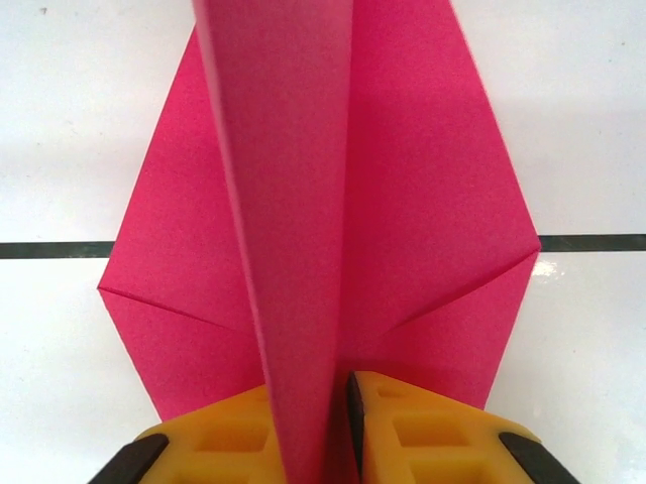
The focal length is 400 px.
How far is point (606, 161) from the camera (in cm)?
9.2
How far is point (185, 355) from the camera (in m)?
0.092
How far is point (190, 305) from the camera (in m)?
0.091
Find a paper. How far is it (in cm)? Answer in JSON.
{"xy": [350, 231], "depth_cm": 8.6}
